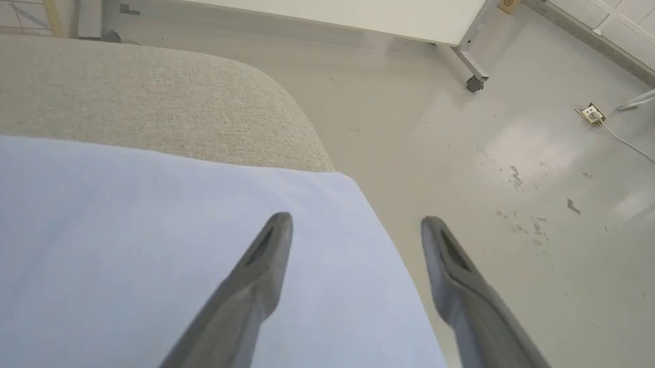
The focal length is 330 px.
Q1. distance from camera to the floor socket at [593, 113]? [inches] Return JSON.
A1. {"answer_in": 49.7}

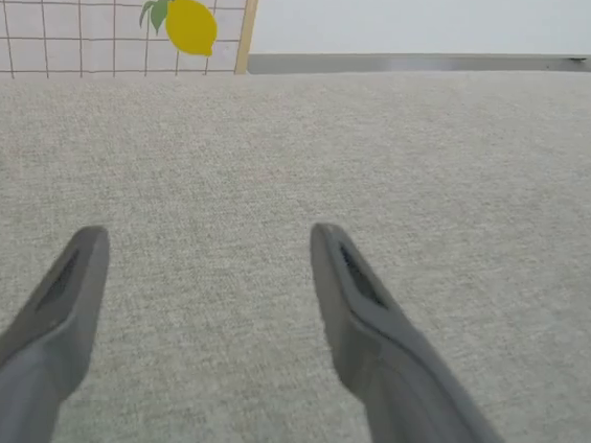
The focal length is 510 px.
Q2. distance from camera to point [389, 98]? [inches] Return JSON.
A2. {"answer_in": 12.2}

